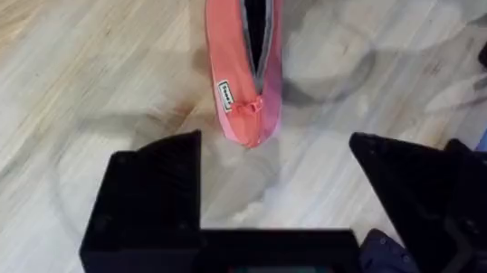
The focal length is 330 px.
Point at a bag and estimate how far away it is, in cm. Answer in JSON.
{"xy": [235, 81], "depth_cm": 36.3}
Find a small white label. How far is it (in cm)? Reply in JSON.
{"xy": [227, 99], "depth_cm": 38.7}
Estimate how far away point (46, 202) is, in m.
0.394
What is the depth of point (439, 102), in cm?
47.5
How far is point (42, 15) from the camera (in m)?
0.414
